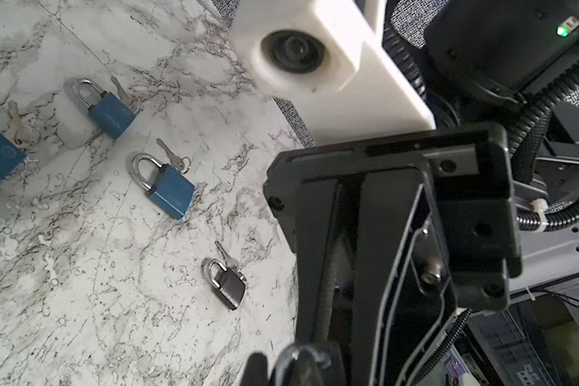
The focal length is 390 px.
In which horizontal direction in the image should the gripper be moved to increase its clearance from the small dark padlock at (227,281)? right
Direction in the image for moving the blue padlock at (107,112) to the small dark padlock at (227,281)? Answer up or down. down
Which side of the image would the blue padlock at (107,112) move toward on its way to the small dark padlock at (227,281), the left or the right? right
